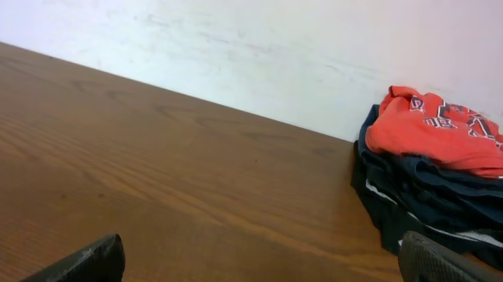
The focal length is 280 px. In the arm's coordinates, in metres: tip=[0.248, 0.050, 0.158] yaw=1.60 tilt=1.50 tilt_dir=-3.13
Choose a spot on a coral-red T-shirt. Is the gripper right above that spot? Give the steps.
Coral-red T-shirt: pixel (444, 133)
Going straight down, the gripper lands: below the picture
Gap right in the picture ≈ 0.259 m
Gap up in the picture ≈ 0.279 m
Picture right, in the arm's axes = (cos(yaw), sin(yaw)) = (cos(1.60), sin(1.60)) = (-0.029, 1.000)
Picture up, in the arm's axes = (-sin(yaw), cos(yaw)) = (-1.000, -0.029)
Move = gap right × picture right + gap up × picture up = 0.259 × (-0.029, 1.000) + 0.279 × (-1.000, -0.029) = (-0.287, 0.251) m
Target = tip + move = (0.248, 0.050) + (-0.287, 0.251) = (-0.039, 0.301) m
Length of the move = √((-0.287)² + 0.251²) = 0.381 m
Lined up (within 0.02 m)? 0.381 ≥ 0.02, so no
